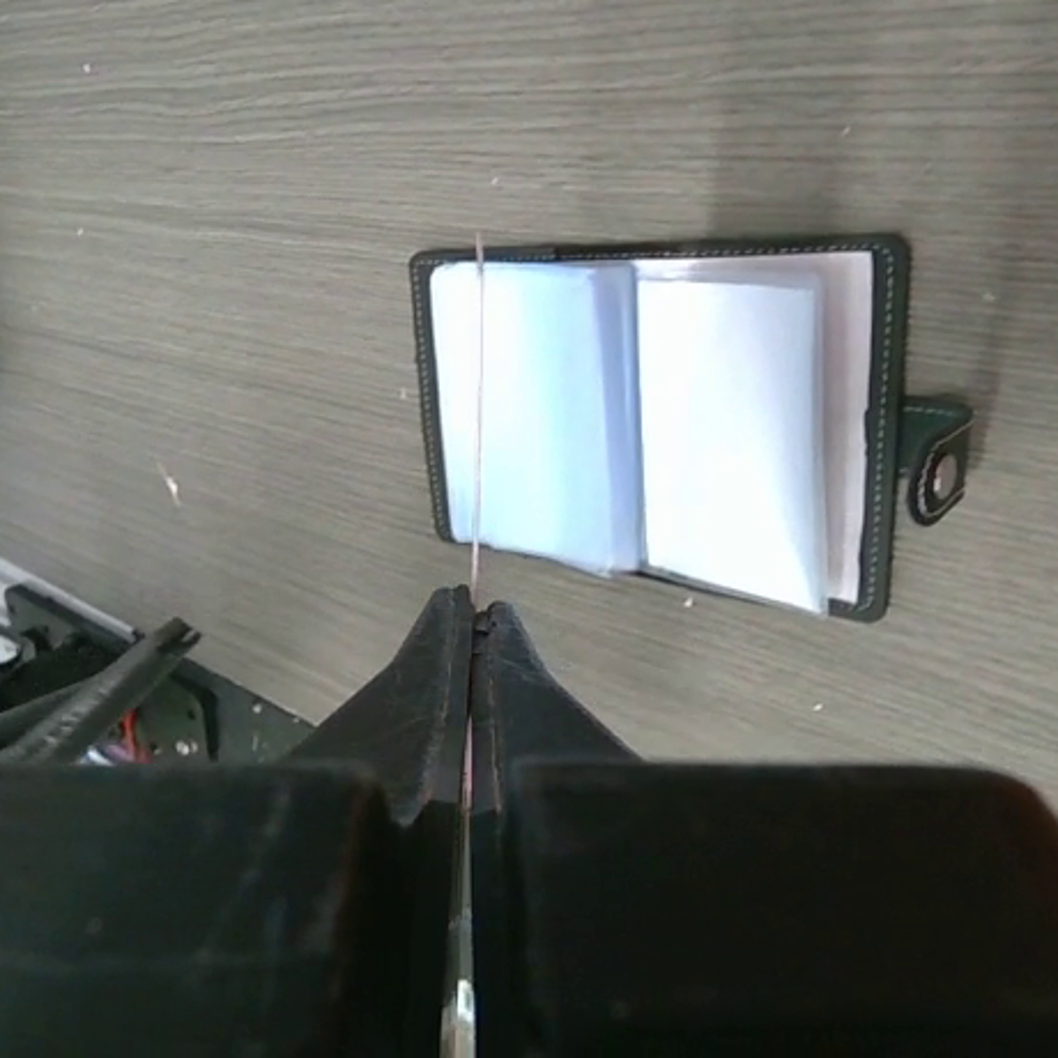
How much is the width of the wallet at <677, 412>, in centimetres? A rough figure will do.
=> 10 centimetres
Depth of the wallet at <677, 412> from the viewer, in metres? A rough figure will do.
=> 0.26 metres
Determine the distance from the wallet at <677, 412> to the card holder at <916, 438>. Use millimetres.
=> 63 millimetres
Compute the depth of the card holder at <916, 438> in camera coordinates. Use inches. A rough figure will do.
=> 9 inches
